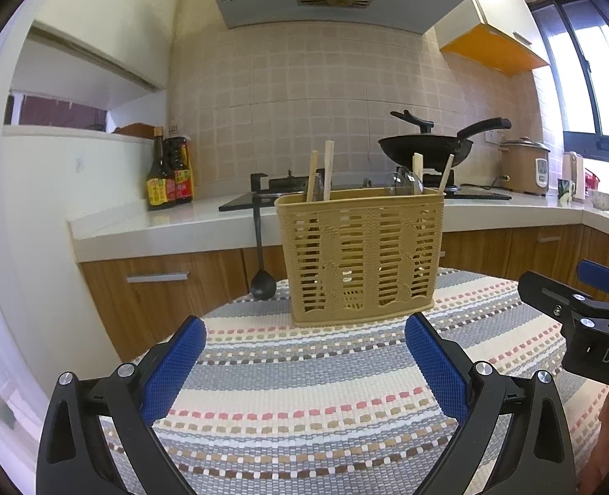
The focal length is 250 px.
<question>Need depth of the tan slotted utensil basket from the camera. (Unit: centimeters) Tell me briefly.</question>
<answer>Maybe 25.4cm.</answer>
<question>Find the depth of the striped tablecloth seen at (x=306, y=385). (Unit: centimeters) Tell me briefly.</question>
<answer>19.9cm.</answer>
